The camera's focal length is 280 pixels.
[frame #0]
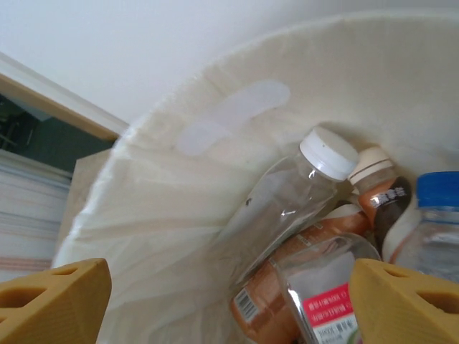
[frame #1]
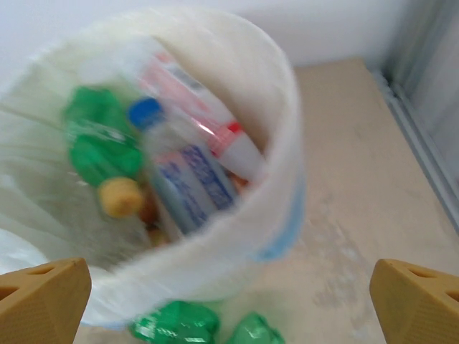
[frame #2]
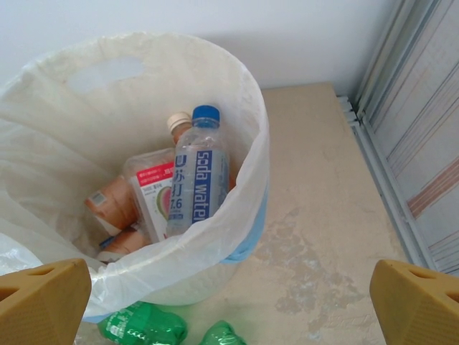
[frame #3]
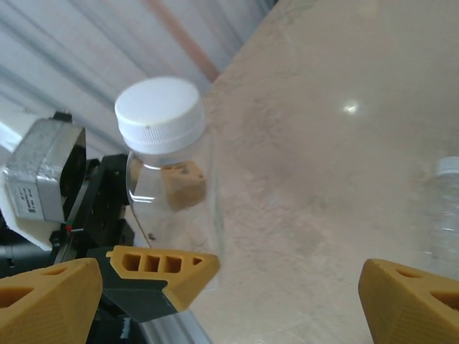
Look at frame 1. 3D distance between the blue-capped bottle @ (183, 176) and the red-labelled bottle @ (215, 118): 6.9 cm
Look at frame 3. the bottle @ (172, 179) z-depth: 14.9 cm
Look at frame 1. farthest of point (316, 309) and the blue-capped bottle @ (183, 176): point (316, 309)
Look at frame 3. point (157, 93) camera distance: 13.2 cm
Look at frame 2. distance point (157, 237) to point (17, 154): 16.3 cm
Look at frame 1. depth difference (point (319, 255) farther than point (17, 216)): 20.3 cm
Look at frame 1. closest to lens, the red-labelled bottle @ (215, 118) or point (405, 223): the red-labelled bottle @ (215, 118)
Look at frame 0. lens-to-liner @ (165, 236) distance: 21.9 cm
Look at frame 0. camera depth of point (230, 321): 28.1 cm
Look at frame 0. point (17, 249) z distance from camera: 72.6 cm
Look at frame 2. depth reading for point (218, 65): 29.3 cm
